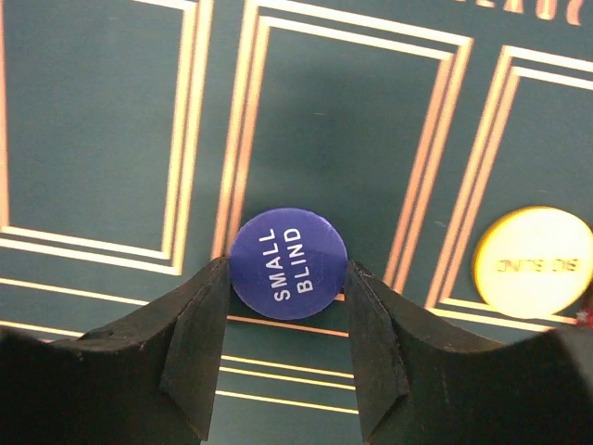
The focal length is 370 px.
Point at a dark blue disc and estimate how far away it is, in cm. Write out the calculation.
Position in the image: (289, 257)
Edges: (230, 264), (346, 264)
Apparent size = 346 - 230 = 116 px
Actual size ≈ 4.5 cm
Depth = focal length × actual size / apparent size = 370 × 4.5 / 116 = 14.4 cm
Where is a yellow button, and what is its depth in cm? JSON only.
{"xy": [534, 257], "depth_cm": 14.7}
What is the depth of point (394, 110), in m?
0.134
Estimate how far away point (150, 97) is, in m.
0.133
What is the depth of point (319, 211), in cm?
14.4
